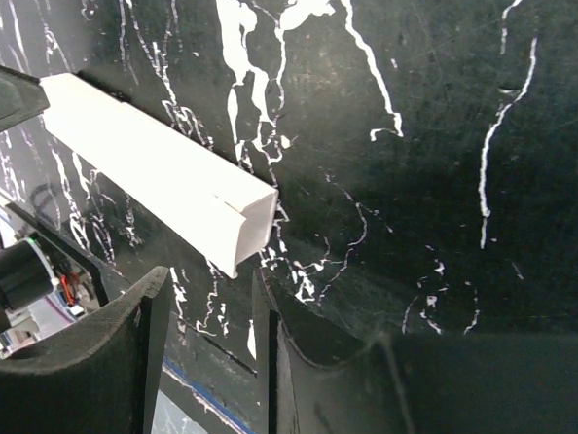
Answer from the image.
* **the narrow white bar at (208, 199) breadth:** 3.6 cm
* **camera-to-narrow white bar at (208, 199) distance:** 16.1 cm
